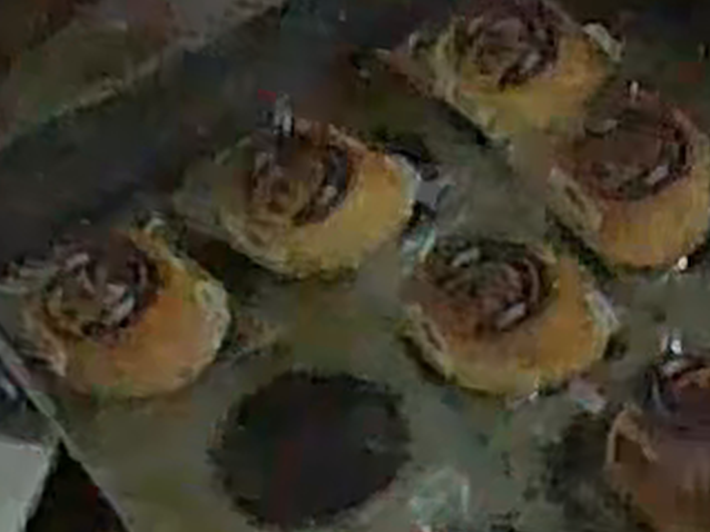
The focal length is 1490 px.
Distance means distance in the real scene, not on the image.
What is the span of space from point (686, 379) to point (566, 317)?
7.3cm

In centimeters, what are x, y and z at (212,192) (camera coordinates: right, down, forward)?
(-7.2, -3.7, 80.2)

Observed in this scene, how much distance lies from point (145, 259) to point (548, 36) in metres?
0.251

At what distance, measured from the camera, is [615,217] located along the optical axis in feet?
2.445

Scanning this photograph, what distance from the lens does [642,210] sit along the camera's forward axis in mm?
744

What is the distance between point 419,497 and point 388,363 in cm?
8.7

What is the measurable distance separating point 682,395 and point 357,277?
193 millimetres

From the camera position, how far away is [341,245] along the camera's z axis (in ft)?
2.527

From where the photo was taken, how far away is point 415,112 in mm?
816

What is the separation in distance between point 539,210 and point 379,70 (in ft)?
0.446

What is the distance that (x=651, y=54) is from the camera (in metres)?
0.797

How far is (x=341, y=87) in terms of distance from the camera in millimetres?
832

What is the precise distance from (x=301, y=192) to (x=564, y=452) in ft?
0.703

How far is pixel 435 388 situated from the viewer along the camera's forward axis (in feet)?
2.357

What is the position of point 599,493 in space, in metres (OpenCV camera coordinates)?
(0.108, 0.100, 0.645)

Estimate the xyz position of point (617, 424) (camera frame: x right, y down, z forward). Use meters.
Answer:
(0.117, 0.070, 0.656)

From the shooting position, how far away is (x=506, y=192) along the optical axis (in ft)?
2.526

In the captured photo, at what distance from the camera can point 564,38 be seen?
32.45 inches
